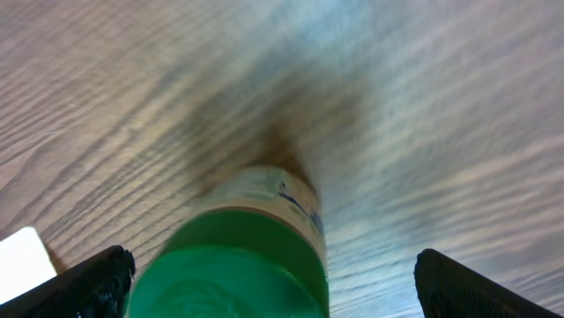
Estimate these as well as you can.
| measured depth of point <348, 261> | 6.8in |
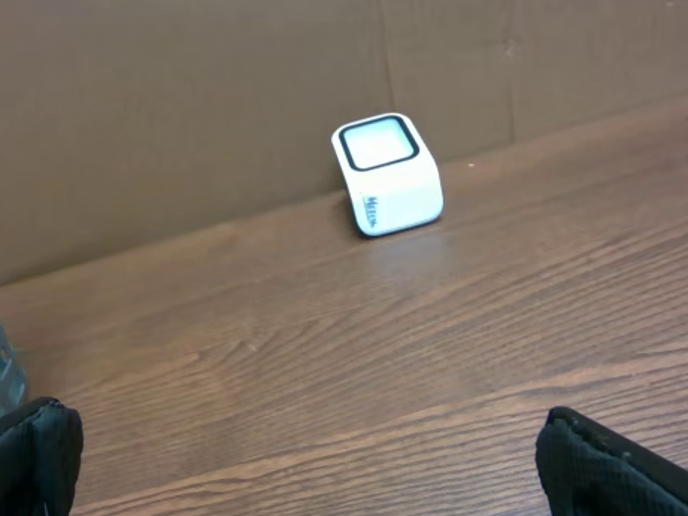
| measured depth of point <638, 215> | 17.7in |
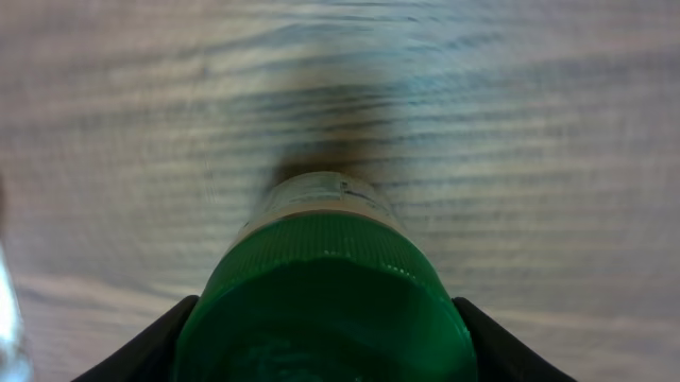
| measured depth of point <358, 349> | 2.7in |
